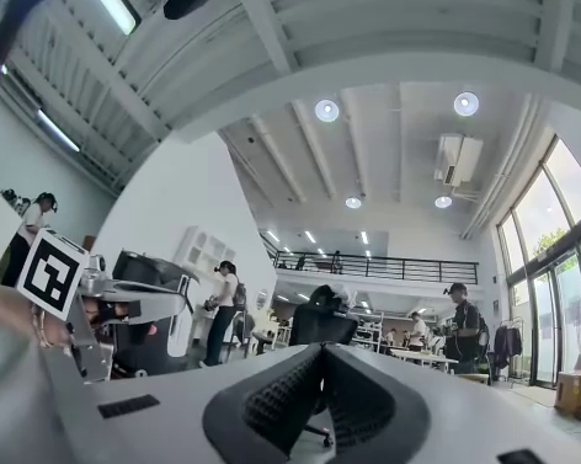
How far back from the lens is the spot at pixel (222,212), in centimetres? No need to be exact.
Approx. 347 centimetres.

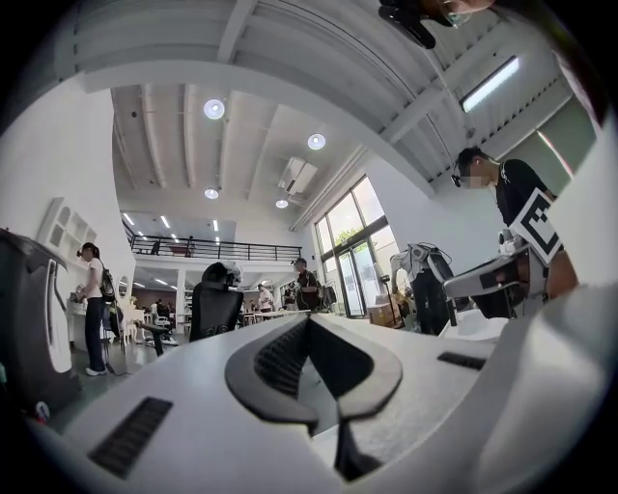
How far back from the lens is the spot at pixel (350,264), in centimetres? No need to be exact.
Approx. 524 centimetres.

